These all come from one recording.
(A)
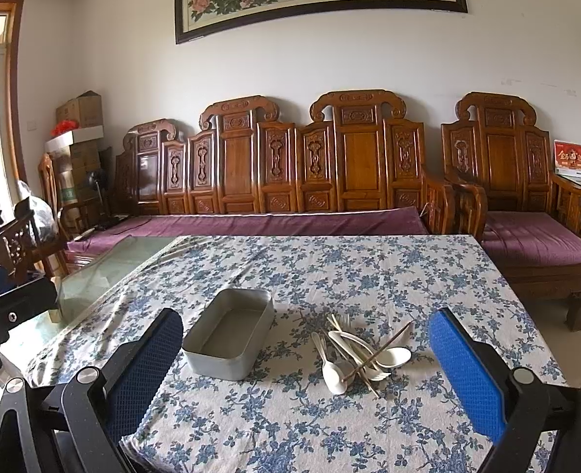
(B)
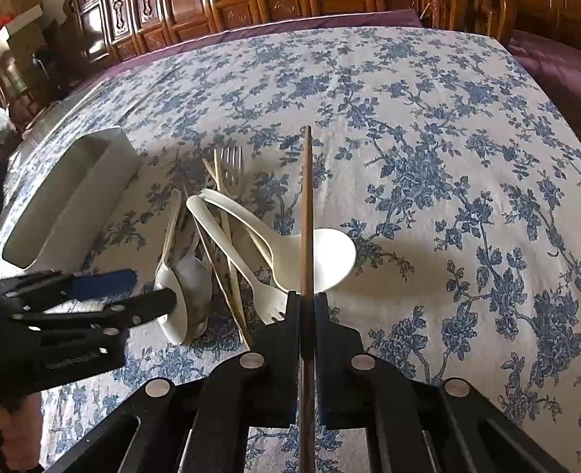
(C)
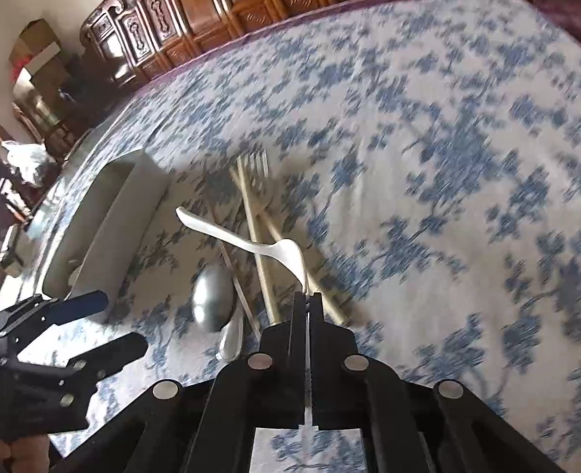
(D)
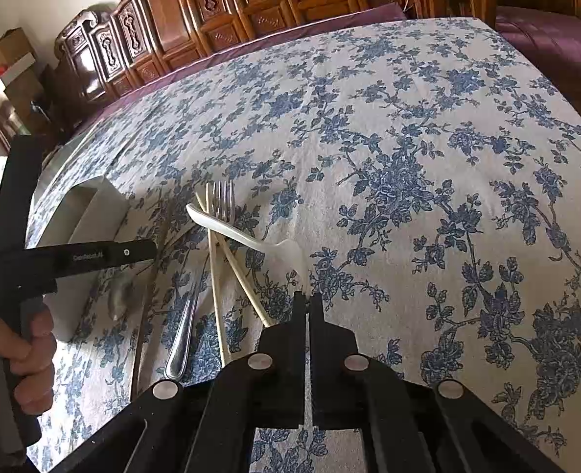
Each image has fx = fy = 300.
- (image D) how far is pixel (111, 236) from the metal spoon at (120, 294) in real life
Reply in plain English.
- Best guess: 96 millimetres.
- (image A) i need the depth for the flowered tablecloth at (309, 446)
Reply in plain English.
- Somewhere near 335 millimetres.
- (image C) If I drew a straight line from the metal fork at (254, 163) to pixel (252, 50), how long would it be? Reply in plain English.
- Estimated: 398 millimetres.
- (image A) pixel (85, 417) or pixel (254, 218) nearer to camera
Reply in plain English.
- I'd say pixel (85, 417).
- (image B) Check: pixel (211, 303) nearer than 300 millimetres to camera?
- Yes.
